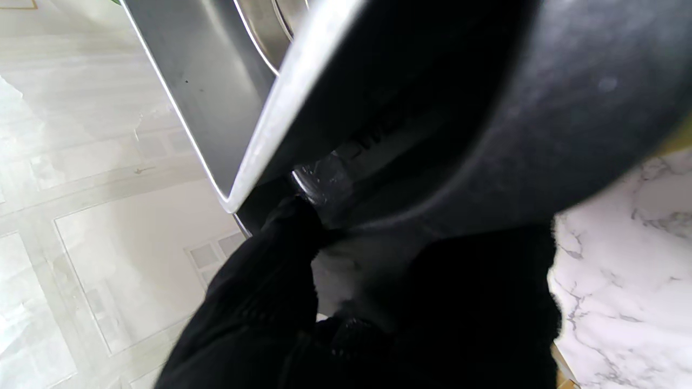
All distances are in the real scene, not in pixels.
From point column 69, row 145, how far is point column 674, row 220? about 74 cm
Estimate the camera's range to point column 674, row 220. about 21 cm
I'd like the distance from the camera to point column 638, row 347. about 28 cm
In this photo, does point column 39, row 116 lie less than 97 cm from the point the shot was taken from? Return a boolean. true
I need to know which of point column 652, row 215 and point column 69, row 145 is farther from the camera. point column 69, row 145
From where the camera stands, is point column 135, row 221 or point column 660, row 200 closer? point column 660, row 200
